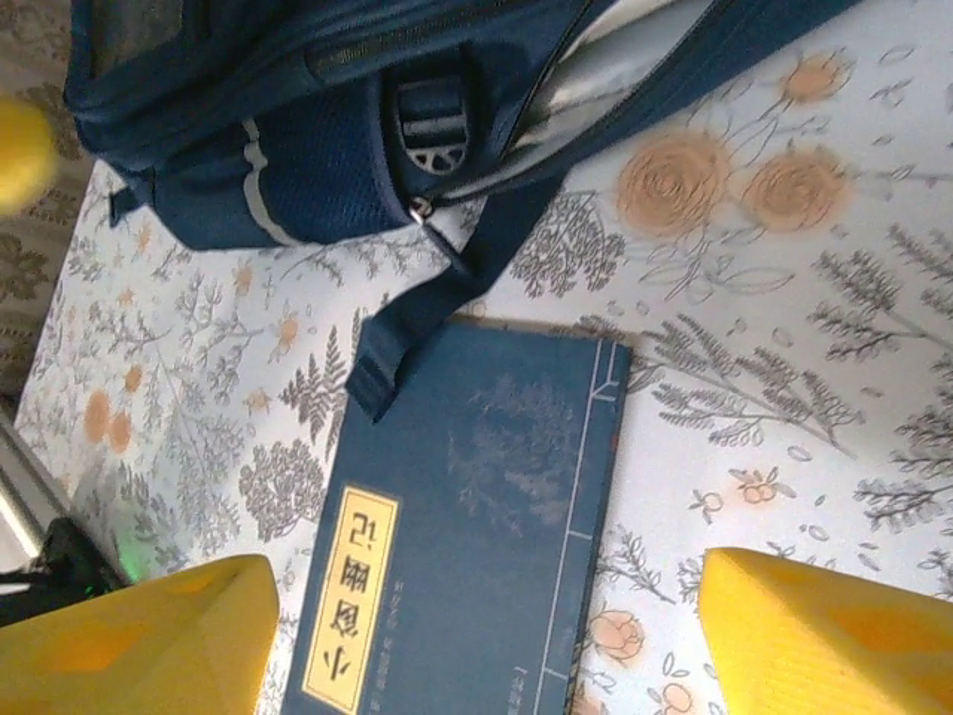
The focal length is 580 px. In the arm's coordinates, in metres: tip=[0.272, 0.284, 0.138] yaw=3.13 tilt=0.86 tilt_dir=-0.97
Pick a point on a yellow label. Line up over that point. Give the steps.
Yellow label: pixel (352, 601)
Where the gripper would land: (689, 530)
Gap right in the image ≈ -0.143 m
Gap up in the image ≈ -0.032 m
Image right, in the arm's axes = (cos(yaw), sin(yaw)) = (cos(3.13), sin(3.13)) = (-1.000, 0.012)
Image up, in the arm's axes = (-sin(yaw), cos(yaw)) = (-0.012, -1.000)
Move = gap right × image right + gap up × image up = -0.143 × (-1.000, 0.012) + (-0.032) × (-0.012, -1.000) = (0.143, 0.030) m
Goal = tip + move = (0.272, 0.284) + (0.143, 0.030) = (0.415, 0.314) m
Length of the move = √(0.143² + 0.030²) = 0.146 m
Lined up to begin with (within 0.02 m)? 0.146 ≥ 0.02, so no
